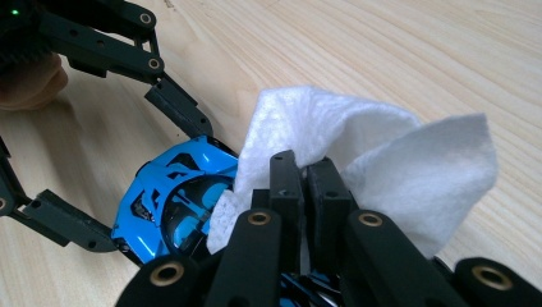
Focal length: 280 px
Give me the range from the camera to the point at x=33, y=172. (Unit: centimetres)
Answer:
17.5
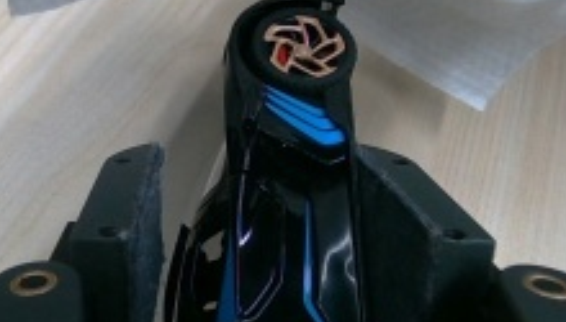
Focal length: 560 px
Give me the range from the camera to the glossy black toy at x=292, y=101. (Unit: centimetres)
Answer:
9.3
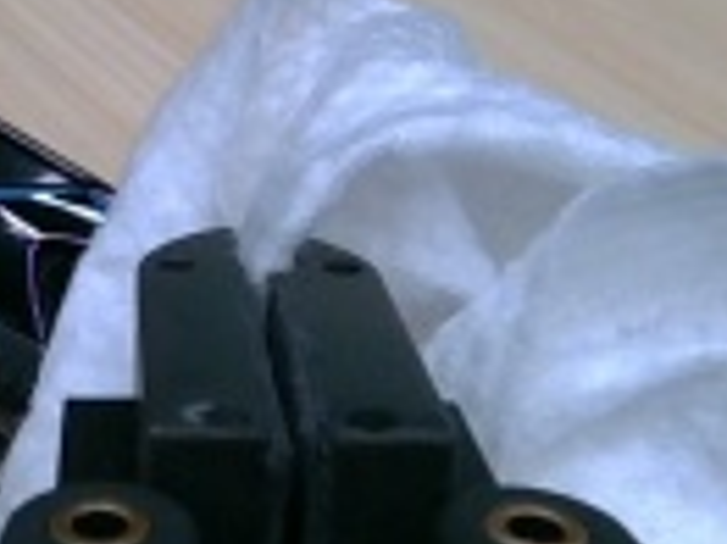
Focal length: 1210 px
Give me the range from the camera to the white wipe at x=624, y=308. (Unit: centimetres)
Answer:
12.8
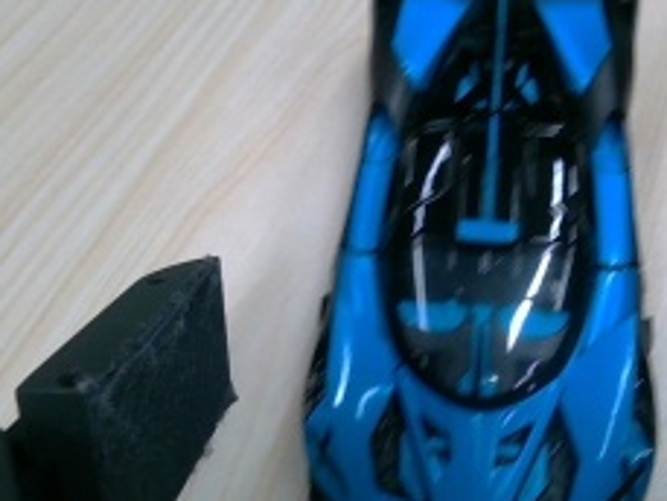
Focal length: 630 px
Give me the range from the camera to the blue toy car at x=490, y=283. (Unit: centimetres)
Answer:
12.3
